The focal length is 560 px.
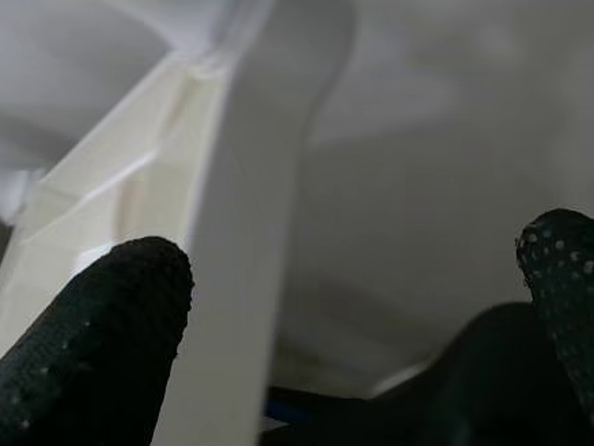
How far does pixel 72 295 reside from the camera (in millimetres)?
80

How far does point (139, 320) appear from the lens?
0.256 ft

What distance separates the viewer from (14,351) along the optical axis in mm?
70

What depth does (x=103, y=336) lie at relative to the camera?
0.228 ft

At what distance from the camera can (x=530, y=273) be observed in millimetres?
96

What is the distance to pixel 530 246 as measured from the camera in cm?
9.6

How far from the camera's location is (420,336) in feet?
2.969

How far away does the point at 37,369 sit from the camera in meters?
0.064

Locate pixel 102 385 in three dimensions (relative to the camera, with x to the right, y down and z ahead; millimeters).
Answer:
(-23, 19, 67)

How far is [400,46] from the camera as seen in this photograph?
50.9cm

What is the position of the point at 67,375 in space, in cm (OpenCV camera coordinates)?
(-2.5, 1.7, 6.3)

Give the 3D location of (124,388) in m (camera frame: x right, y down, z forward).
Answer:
(-0.022, 0.021, 0.072)
